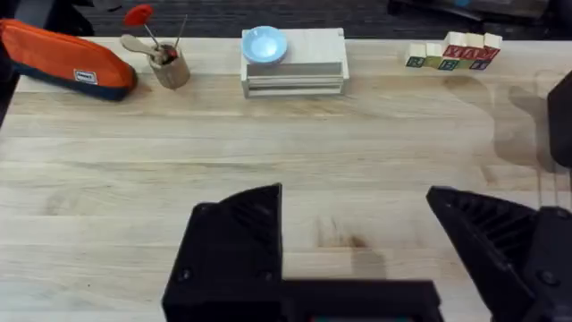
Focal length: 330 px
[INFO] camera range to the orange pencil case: 55.5 cm.
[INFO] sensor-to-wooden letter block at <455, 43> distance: 57.5 cm.
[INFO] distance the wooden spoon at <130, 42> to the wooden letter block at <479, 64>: 62.5 cm.
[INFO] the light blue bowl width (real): 7.9 cm.
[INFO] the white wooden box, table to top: 5.3 cm.
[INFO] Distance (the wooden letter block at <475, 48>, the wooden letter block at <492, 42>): 3.5 cm.
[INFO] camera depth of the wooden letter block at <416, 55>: 60.4 cm.
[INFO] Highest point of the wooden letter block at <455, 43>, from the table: 6.1 cm.
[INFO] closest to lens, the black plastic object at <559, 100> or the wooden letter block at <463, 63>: The black plastic object.
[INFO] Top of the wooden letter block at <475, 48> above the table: 6.0 cm.
